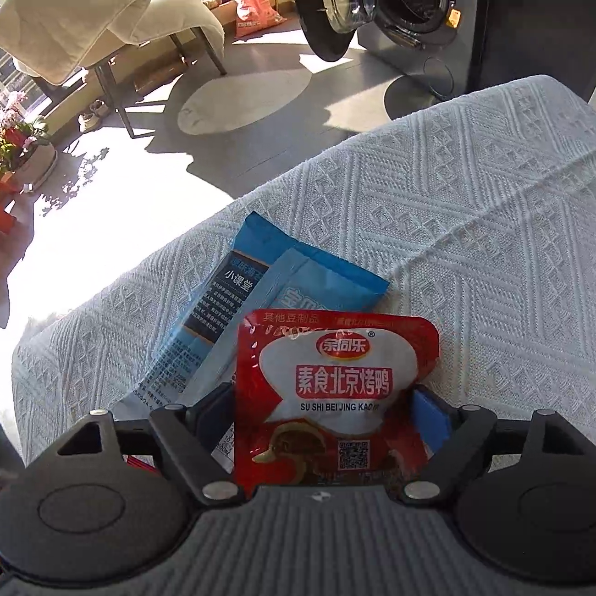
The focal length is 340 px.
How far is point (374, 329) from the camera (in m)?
0.129
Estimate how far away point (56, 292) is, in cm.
94.8
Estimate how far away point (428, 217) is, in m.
0.193
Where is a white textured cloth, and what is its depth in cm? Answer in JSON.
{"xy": [515, 224], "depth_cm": 18.3}
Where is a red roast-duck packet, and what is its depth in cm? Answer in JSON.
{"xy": [321, 379], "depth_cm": 12.1}
